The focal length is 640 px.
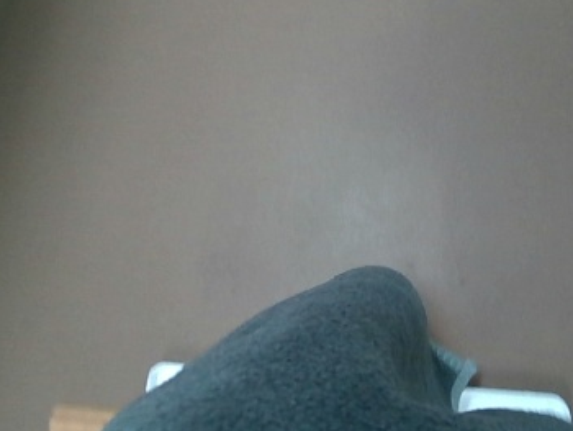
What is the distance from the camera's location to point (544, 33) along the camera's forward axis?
385mm

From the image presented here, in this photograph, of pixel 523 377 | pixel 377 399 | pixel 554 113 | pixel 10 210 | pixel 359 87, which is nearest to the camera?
pixel 377 399

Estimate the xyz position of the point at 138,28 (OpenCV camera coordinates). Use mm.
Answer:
(-105, -132, 448)

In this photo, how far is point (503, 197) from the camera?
1.204 feet

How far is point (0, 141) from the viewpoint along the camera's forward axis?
44.8 centimetres

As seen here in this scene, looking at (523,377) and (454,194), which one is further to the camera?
(454,194)

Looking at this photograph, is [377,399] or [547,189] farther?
[547,189]

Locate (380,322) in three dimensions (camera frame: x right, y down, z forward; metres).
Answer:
(0.025, 0.028, 0.169)

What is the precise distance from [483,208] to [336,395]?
10.70 inches

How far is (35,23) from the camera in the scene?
46.7 cm

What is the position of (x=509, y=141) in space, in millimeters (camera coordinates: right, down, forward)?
(135, -44, 374)

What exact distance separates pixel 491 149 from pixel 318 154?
0.347 ft

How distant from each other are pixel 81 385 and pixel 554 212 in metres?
0.299

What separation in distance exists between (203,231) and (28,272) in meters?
0.119

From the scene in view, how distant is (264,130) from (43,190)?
0.155 meters

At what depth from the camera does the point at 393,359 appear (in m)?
0.151

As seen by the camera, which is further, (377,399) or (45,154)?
(45,154)

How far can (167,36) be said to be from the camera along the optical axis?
0.441 meters

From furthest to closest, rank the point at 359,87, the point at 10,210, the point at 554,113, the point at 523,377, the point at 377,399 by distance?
the point at 10,210
the point at 359,87
the point at 554,113
the point at 523,377
the point at 377,399

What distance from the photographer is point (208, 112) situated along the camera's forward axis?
0.420 meters

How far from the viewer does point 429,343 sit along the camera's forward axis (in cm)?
34.8

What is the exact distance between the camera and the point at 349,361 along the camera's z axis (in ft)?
0.441

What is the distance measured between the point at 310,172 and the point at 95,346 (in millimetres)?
169
